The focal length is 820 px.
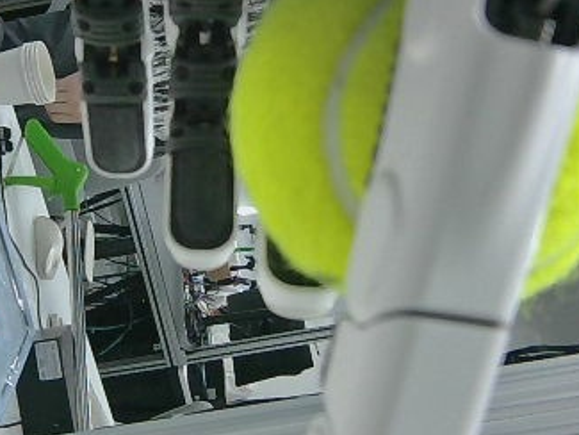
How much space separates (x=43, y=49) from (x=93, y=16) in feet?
3.003

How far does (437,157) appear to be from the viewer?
0.078 meters

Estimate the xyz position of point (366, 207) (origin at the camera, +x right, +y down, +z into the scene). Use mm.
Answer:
(8, -1, 86)

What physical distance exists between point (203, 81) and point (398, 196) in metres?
0.101

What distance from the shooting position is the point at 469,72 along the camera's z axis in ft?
0.247

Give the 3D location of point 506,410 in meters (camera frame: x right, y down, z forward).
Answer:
(0.165, 0.147, 0.661)

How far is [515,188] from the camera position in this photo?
0.079 m

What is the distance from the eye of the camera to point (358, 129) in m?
0.096

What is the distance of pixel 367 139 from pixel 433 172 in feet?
0.060

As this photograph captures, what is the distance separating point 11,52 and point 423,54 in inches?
39.30

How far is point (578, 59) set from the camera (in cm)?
7.6

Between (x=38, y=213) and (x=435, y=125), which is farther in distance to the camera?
(x=38, y=213)

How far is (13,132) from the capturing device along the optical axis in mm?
1242

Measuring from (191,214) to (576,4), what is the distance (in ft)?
0.402

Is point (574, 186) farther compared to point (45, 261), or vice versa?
point (45, 261)

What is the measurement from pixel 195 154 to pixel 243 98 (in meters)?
0.077

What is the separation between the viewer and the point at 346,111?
9.6 cm

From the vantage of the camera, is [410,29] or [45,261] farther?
[45,261]

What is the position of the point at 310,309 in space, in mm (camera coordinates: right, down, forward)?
(4, 17, 156)

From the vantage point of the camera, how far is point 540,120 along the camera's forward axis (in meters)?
0.077

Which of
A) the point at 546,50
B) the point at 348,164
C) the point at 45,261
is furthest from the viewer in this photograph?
the point at 45,261

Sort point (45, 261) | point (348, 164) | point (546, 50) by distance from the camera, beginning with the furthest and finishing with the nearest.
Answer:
point (45, 261) > point (348, 164) > point (546, 50)

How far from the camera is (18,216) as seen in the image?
121.4cm
